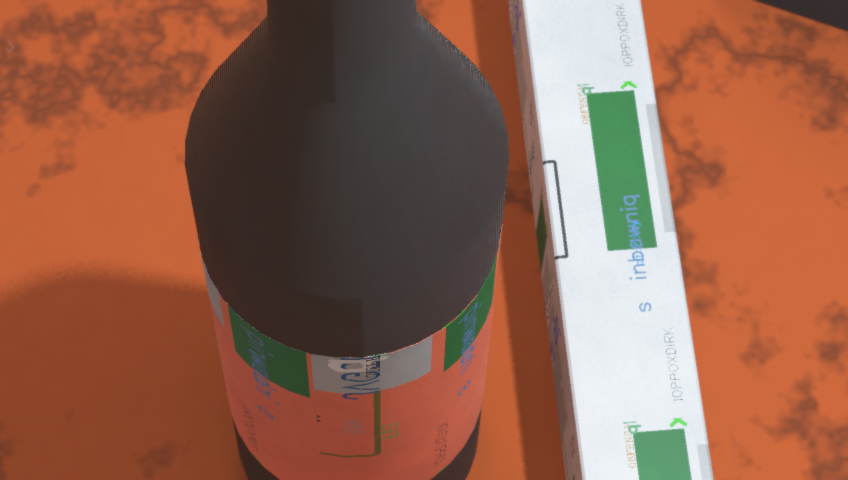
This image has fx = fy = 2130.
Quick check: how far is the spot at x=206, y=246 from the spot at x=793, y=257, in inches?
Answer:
10.1 in
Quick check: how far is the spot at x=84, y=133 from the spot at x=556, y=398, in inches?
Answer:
7.1 in
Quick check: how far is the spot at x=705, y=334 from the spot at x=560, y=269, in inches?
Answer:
2.6 in
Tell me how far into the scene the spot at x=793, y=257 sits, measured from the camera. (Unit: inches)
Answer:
27.3 in
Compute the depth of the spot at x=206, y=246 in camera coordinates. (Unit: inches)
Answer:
19.8 in
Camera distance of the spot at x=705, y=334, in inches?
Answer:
26.8 in
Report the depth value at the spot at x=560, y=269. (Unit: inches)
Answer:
25.3 in
